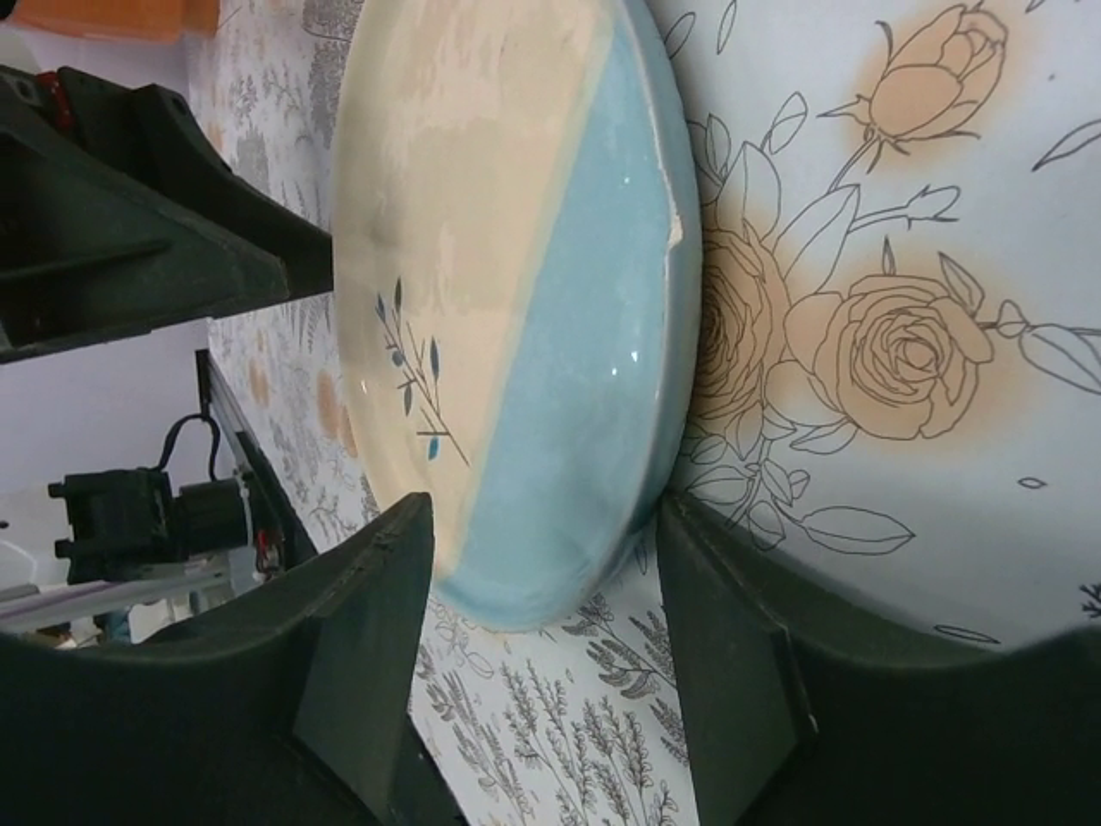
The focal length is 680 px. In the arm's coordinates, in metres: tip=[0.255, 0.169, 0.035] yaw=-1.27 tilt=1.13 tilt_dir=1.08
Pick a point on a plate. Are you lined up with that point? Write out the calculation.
Plate: at (518, 207)
Going straight down, the gripper lands at: (601, 496)
Gap right in the image ≈ -0.035 m
Gap up in the image ≈ 0.069 m
Image right, in the arm's axes = (cos(yaw), sin(yaw)) = (cos(-1.27), sin(-1.27)) = (0.296, -0.955)
Image up, in the arm's axes = (-sin(yaw), cos(yaw)) = (0.955, 0.296)
Move = gap right * image right + gap up * image up = -0.035 * (0.296, -0.955) + 0.069 * (0.955, 0.296) = (0.056, 0.054) m
New position = tip + move = (0.255, 0.169) + (0.056, 0.054) = (0.311, 0.223) m
Distance to move = sqrt(0.056^2 + 0.054^2) = 0.078 m
Lined up (within 0.02 m)? 0.078 >= 0.02, so no
